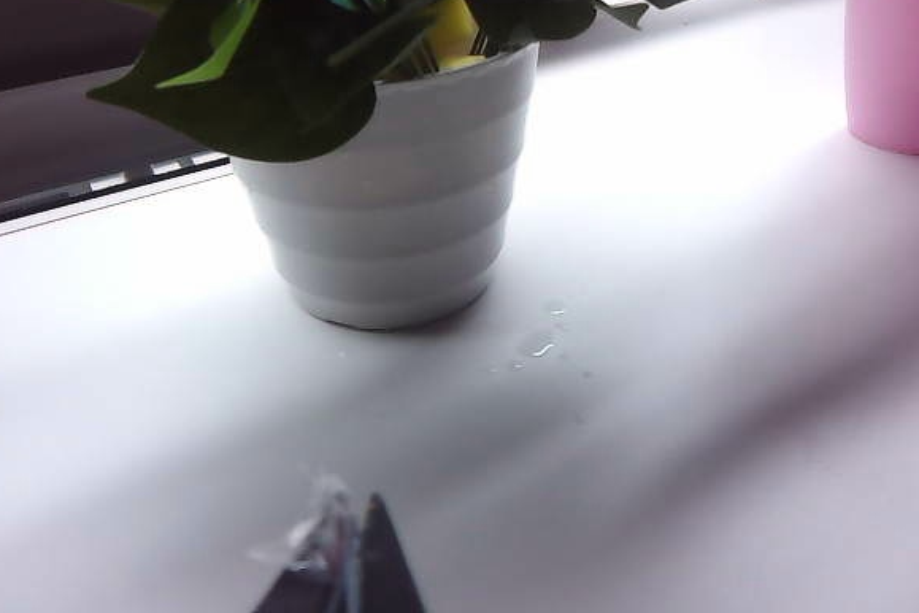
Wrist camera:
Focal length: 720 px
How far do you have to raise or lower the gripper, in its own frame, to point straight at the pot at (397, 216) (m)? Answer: Down by 0.060 m.
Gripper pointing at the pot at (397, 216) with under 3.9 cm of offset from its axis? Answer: Nope.
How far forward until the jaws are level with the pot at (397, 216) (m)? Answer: 0.202 m.
